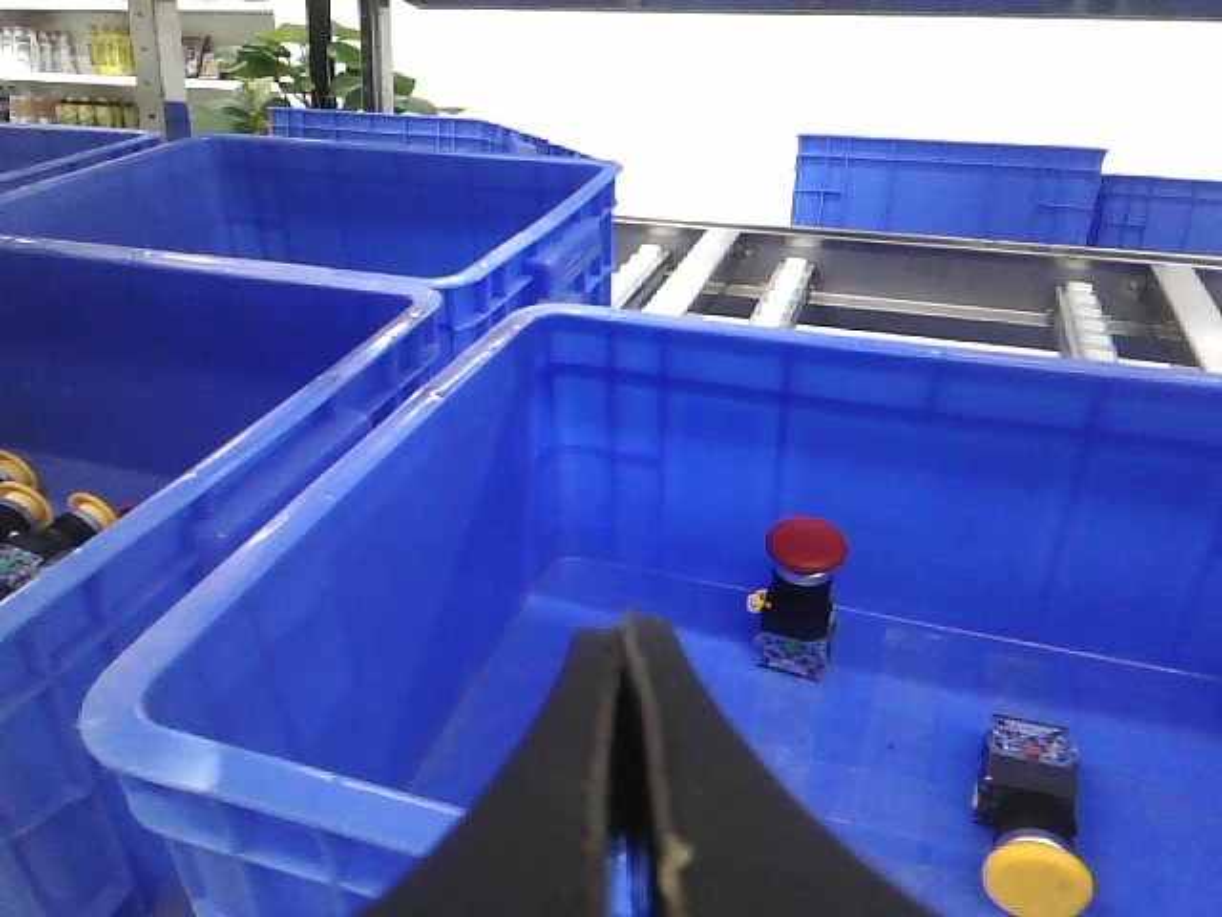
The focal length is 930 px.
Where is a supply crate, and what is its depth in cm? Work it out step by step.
Pixel: (860, 182)
Edge pixels: (797, 177), (1094, 197)
Size in pixels = sqrt((1094 - 797)^2 + (197 - 177)^2) = 298 px
True size: about 31.9 cm
Depth = focal length * true size / size in pixels = 930 * 31.9 / 298 = 99.6 cm
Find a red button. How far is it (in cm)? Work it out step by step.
Pixel: (808, 545)
Edge pixels: (766, 545), (846, 545)
Size in pixels = 846 - 766 = 80 px
True size: about 3.7 cm
Depth = focal length * true size / size in pixels = 930 * 3.7 / 80 = 43.0 cm
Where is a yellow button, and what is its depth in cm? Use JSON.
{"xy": [1033, 877], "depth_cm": 34.2}
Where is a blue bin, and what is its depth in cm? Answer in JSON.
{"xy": [600, 463], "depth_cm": 50.1}
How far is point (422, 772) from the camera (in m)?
0.408
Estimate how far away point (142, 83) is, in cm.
113.8
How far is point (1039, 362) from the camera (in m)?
0.408
